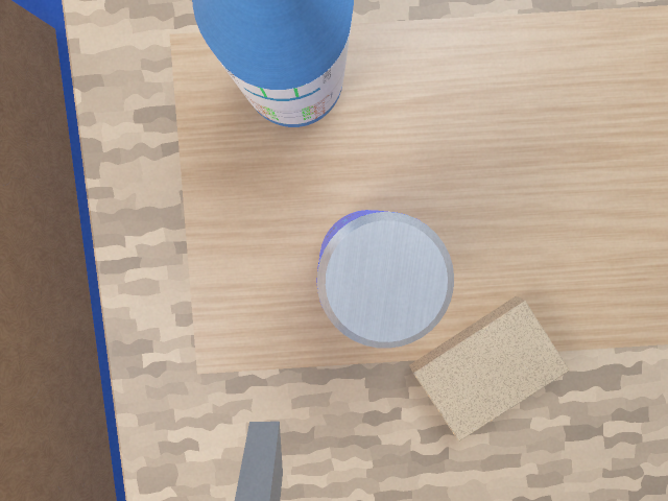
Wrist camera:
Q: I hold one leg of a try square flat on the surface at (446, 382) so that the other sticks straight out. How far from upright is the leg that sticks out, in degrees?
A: around 0 degrees
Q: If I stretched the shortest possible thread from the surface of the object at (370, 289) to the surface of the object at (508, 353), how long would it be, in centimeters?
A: around 4.5 cm
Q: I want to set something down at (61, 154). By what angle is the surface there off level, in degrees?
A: around 90 degrees
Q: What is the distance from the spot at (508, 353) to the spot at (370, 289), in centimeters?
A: around 15.4 cm
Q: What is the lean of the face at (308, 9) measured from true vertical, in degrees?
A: around 26 degrees
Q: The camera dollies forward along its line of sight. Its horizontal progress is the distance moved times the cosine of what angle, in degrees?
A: around 85 degrees
